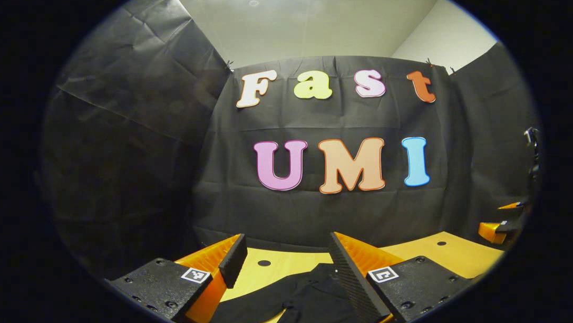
1. Ranking pixel (x=356, y=110) and pixel (x=327, y=45) by distance from the camera, which comes out farther?
pixel (x=327, y=45)
2. Compute the depth of pixel (x=209, y=271) in camera coordinates.
76 mm
3. Find the distance between pixel (x=332, y=171) and the camera.
773 mm
4. Compute the depth of pixel (x=273, y=192) in camera coordinates.
850 mm
5. Camera distance of pixel (x=252, y=189)?
887 mm
6. i need the depth for pixel (x=304, y=122)
862 mm
